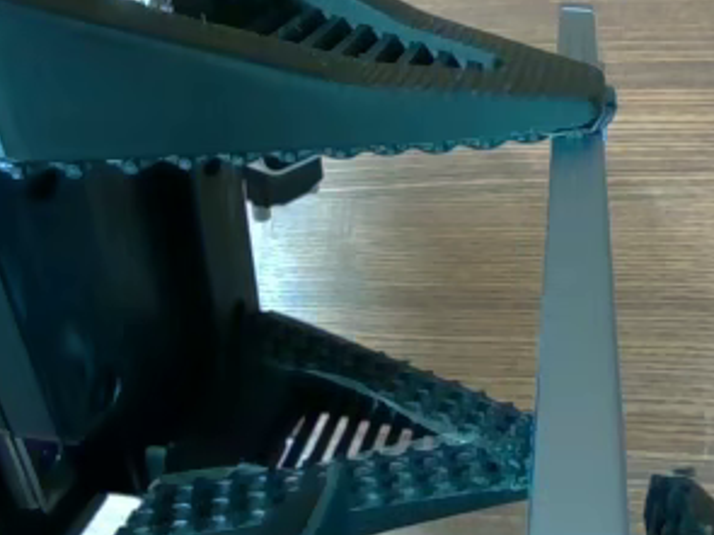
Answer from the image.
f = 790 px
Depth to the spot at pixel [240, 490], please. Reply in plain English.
15.5 cm from the camera.
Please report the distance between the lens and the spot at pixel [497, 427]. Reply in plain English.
Estimated at 15.6 cm.
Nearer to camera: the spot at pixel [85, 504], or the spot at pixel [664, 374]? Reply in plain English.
The spot at pixel [85, 504] is nearer the lens.
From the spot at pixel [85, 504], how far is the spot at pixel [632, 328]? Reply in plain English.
roughly 22.1 cm
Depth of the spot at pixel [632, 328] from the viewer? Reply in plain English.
It's 31.2 cm away.
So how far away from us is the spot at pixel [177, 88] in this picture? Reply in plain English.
Roughly 10.2 cm.
